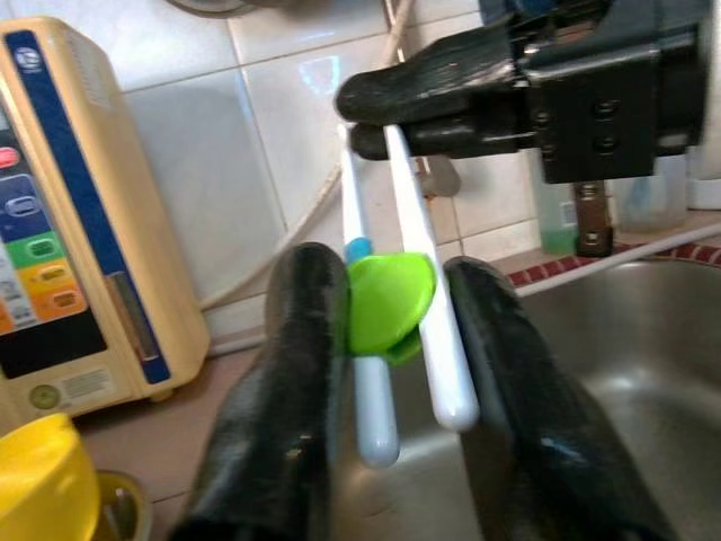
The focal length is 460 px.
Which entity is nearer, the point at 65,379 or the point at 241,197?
the point at 65,379

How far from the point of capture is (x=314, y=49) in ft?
1.586

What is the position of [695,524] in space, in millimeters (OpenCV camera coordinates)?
(251, 195, 339)

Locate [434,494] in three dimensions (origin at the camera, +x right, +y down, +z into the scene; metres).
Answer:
(0.065, 0.209, 0.413)

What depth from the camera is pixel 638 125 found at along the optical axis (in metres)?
0.121

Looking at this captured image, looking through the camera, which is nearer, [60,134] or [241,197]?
[60,134]

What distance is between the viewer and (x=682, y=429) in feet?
1.377

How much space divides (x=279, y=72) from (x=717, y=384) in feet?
1.731

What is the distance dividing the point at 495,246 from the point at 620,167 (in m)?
0.421

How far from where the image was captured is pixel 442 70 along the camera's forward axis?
0.460 ft

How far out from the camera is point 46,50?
0.293 metres

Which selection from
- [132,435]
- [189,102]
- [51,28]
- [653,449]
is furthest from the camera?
[189,102]

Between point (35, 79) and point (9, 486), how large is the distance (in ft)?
0.814

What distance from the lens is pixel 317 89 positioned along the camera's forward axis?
0.488m

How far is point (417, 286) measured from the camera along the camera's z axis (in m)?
0.092

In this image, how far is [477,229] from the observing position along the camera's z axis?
0.539m

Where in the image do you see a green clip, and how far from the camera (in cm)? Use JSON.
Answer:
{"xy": [389, 302], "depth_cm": 9.3}

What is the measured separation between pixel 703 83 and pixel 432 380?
0.337ft
